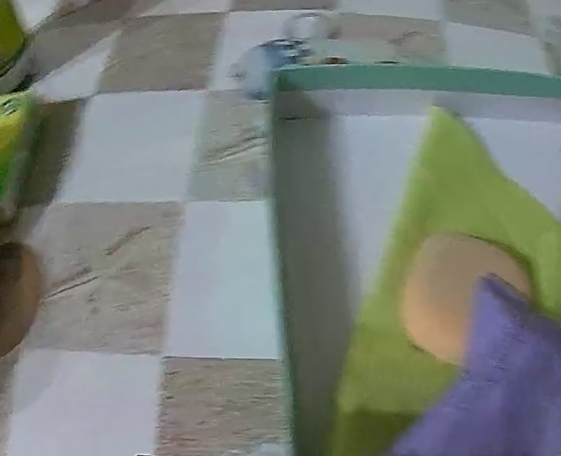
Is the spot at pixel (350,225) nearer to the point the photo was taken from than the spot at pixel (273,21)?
Yes.
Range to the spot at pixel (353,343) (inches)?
Roughly 6.9 inches.
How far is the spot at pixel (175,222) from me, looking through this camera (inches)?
Its depth is about 8.3 inches.
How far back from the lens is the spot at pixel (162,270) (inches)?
Looks like 7.9 inches.
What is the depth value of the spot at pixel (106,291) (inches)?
Its depth is about 7.7 inches.
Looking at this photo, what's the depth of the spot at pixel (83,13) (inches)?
11.6 inches from the camera.
